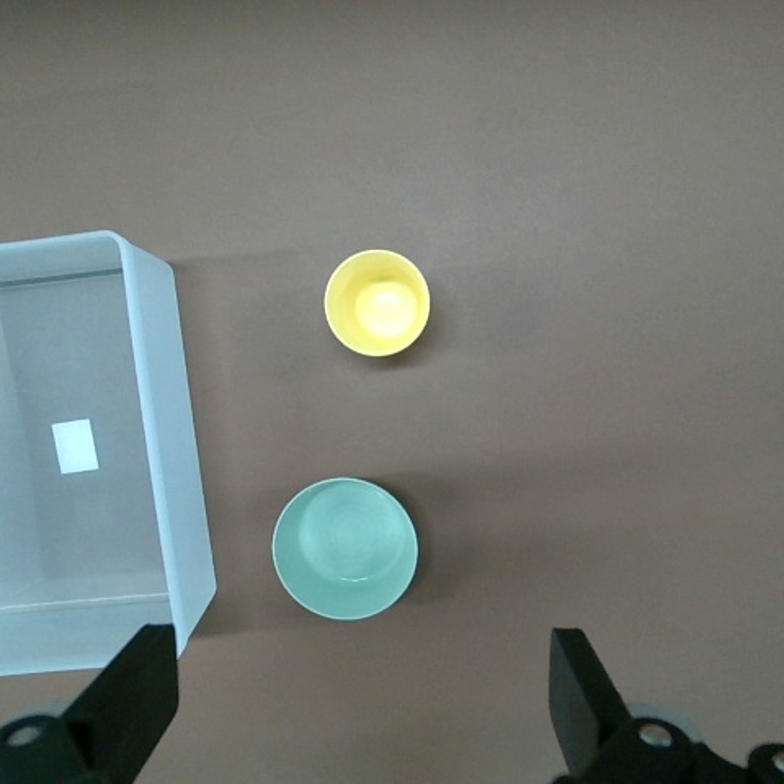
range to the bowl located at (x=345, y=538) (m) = 0.562
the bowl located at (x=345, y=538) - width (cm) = 12.1
